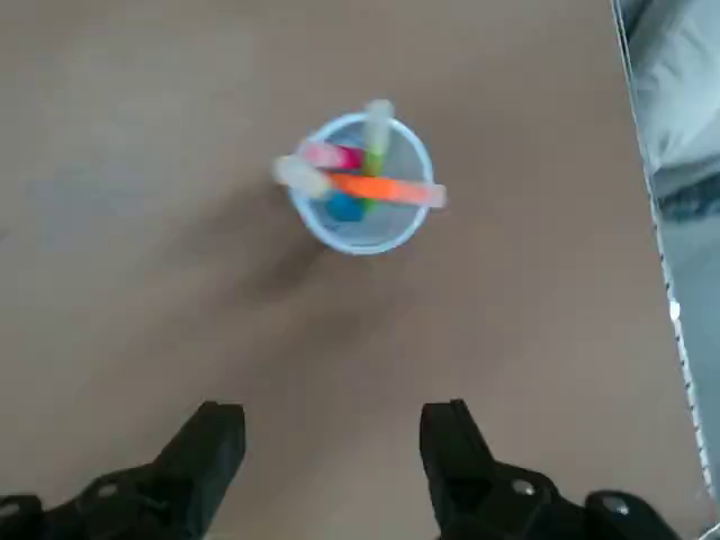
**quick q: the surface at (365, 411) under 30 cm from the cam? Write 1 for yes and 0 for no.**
0

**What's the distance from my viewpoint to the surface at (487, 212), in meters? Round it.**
approx. 0.42 m

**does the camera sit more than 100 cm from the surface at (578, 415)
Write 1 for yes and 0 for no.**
0

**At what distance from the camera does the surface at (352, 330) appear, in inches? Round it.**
approx. 16 in

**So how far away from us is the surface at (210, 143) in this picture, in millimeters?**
approx. 333 mm

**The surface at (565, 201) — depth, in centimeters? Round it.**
approx. 44 cm

